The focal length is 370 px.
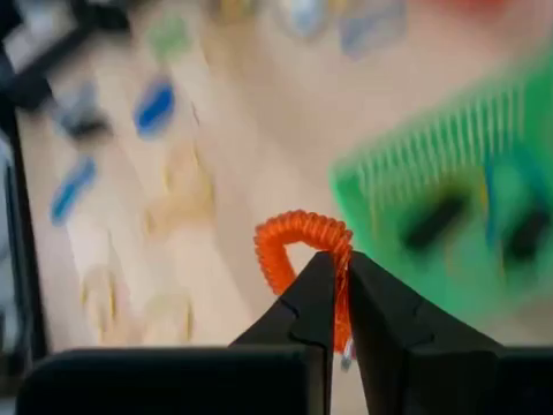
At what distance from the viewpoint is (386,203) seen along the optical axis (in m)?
0.271

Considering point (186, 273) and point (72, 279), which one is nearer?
point (186, 273)

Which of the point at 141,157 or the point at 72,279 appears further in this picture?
the point at 141,157

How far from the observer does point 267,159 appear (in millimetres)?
344

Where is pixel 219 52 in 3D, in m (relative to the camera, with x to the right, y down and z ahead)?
(-0.065, -0.180, 0.440)

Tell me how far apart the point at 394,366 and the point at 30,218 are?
511 mm

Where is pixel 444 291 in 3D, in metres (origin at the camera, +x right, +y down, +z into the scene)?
(0.109, 0.054, 0.235)

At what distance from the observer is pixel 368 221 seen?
0.271 m

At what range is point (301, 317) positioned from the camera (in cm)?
6.7

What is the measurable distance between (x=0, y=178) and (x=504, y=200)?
1.956ft

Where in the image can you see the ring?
(339, 302)

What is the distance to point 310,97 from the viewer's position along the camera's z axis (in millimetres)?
353

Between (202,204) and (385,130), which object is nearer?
(385,130)

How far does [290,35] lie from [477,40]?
0.618ft

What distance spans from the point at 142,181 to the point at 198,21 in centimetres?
22.9

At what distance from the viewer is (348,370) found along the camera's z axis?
0.793 feet

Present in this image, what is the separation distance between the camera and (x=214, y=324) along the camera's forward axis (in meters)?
0.298

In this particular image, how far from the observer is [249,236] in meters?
0.318
